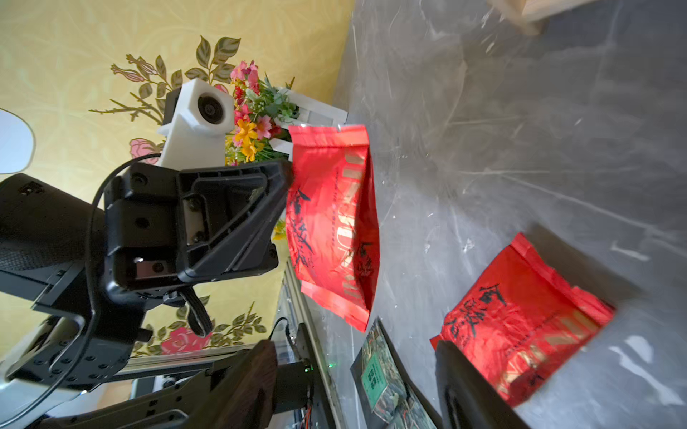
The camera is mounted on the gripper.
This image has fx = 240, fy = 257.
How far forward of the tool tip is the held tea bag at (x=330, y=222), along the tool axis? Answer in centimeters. I'd say 4.4 cm.
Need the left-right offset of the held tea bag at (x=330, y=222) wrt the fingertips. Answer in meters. 0.011 m left.
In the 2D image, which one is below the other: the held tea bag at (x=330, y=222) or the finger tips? The finger tips appear below the held tea bag at (x=330, y=222) in the 2D image.
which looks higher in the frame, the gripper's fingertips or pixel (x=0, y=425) In the frame, the gripper's fingertips appear higher than pixel (x=0, y=425).
